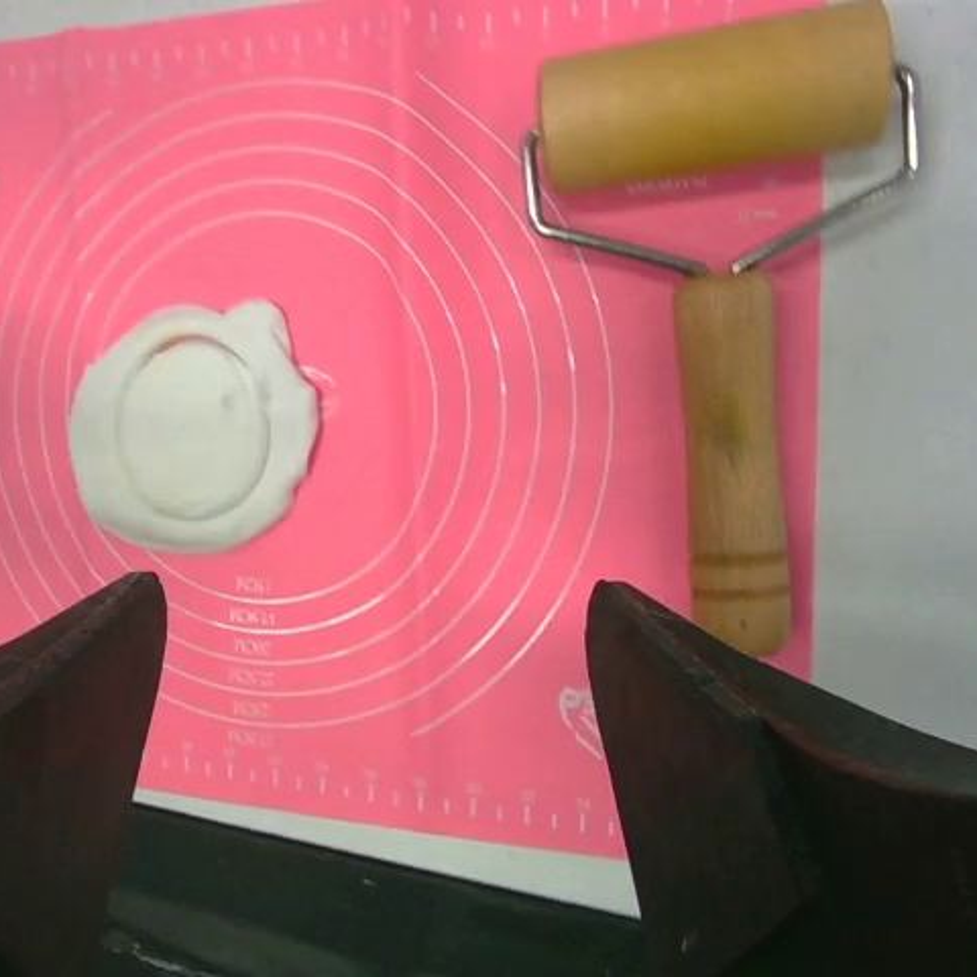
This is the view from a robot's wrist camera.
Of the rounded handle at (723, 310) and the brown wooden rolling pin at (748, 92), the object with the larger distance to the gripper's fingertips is the brown wooden rolling pin.
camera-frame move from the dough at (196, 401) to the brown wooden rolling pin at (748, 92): 171 mm to the right, 77 mm up and 89 mm back
